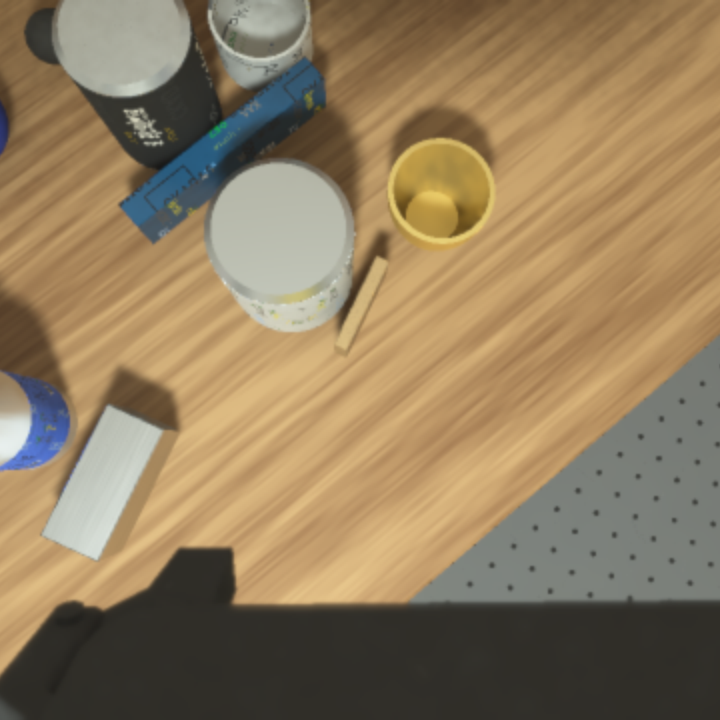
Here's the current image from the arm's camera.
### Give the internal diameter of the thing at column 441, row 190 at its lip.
Approximately 5.5 cm.

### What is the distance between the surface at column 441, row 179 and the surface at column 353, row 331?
Approximately 11.6 cm.

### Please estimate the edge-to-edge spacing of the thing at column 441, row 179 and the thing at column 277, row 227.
Approximately 2.6 cm.

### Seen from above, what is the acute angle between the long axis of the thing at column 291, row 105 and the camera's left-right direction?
Approximately 41 deg.

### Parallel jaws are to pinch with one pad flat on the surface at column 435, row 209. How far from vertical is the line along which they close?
Approximately 0 deg.

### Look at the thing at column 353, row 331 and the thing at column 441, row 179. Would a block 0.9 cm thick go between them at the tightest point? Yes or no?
Yes.

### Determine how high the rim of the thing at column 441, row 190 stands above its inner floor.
Approximately 5.5 cm.

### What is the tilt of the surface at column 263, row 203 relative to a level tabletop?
Approximately 0 deg.

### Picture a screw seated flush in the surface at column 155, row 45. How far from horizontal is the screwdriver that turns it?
Approximately 90 deg.

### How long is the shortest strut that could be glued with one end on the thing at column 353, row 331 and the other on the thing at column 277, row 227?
Approximately 0.8 cm.

